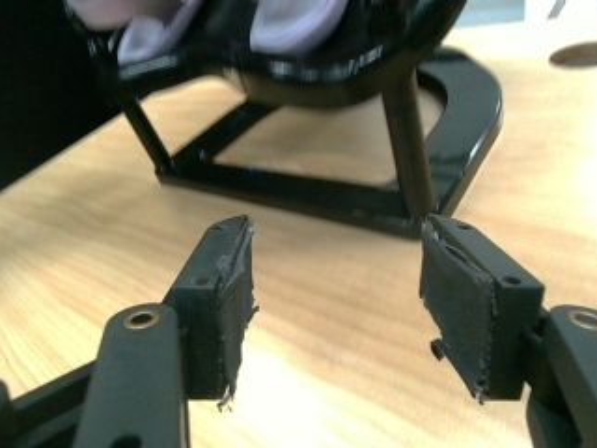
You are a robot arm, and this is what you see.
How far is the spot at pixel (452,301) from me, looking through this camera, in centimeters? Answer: 8.8 centimeters.
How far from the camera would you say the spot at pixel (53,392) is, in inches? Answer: 2.5 inches.
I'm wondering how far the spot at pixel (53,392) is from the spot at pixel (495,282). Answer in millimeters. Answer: 76 millimeters.
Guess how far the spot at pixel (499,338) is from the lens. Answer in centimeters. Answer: 7.3 centimeters.
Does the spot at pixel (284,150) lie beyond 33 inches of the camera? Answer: No.
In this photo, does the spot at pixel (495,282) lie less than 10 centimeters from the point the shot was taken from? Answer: Yes.
